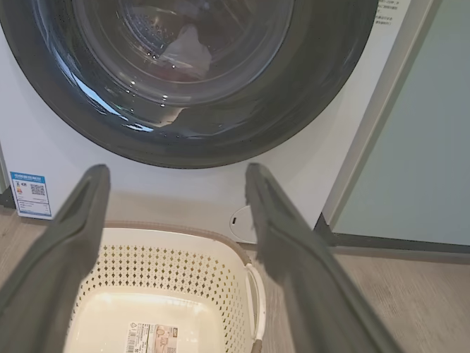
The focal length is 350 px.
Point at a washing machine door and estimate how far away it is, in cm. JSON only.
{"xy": [20, 31], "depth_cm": 46.9}
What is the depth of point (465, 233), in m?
0.674
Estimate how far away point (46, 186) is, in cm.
66.4
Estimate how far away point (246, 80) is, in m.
0.503
